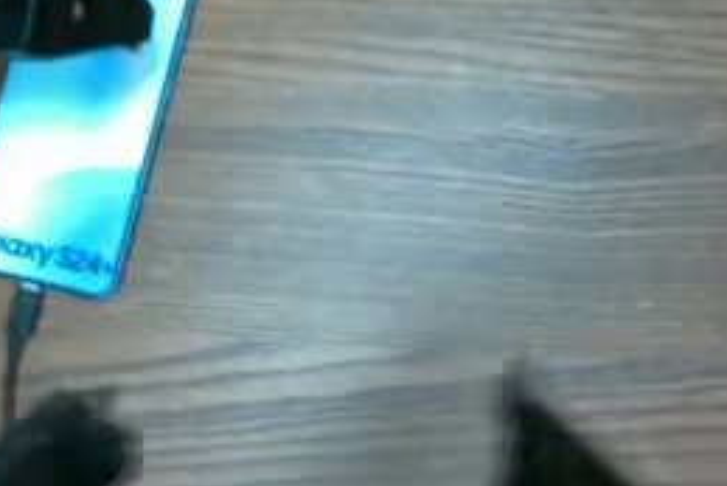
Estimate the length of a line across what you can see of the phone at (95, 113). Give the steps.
Actual size ≈ 7.5 cm
Edge pixels: (2, 87), (159, 132)
Size in the image = sqrt((159 - 2)^2 + (132 - 87)^2) = 163 px
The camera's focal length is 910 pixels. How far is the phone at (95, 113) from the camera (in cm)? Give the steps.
Distance from the camera = focal length * actual size / size in the image = 910 * 7.5 / 163 = 41.9 cm
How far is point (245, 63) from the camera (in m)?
0.409
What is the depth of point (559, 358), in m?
0.373
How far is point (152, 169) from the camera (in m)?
0.402
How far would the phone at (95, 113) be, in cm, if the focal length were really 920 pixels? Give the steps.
Distance from the camera = focal length * actual size / size in the image = 920 * 7.5 / 163 = 42.3 cm
